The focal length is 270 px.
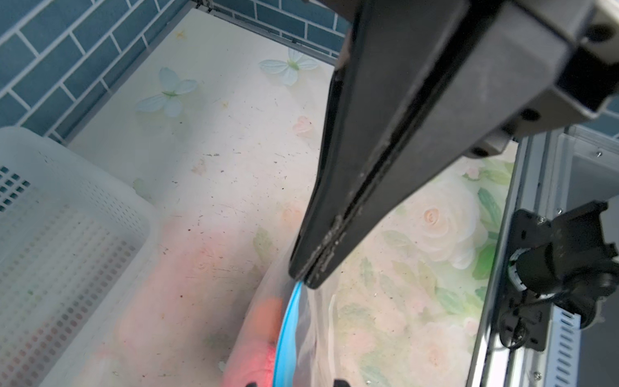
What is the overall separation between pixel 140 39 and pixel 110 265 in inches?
17.18

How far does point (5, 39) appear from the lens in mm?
377

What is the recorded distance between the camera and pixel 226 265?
1.290ft

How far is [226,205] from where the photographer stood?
1.434 ft

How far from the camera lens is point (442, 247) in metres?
0.44

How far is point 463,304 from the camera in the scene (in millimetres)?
405

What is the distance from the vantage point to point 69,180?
36.3 cm

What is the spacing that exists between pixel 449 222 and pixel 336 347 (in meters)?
0.27

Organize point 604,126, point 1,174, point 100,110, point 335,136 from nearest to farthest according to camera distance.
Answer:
1. point 335,136
2. point 1,174
3. point 100,110
4. point 604,126

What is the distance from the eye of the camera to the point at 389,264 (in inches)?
16.56

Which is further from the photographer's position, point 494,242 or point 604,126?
point 604,126

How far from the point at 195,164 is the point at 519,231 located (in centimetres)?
54.5

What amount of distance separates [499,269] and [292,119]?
1.372ft

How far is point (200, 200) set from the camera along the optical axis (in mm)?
437

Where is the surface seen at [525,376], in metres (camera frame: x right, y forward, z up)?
(0.298, 0.365, -0.236)

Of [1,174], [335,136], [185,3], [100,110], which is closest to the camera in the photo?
[335,136]

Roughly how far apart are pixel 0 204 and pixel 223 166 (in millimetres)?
302

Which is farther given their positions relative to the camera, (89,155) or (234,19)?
(234,19)

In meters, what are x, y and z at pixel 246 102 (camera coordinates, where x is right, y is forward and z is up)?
(-0.121, 0.536, 0.154)

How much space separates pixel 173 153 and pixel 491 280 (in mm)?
553

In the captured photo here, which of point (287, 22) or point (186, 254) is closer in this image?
point (186, 254)

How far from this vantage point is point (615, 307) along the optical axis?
426mm

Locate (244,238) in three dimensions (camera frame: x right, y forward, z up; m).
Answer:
(-0.103, 0.414, -0.068)
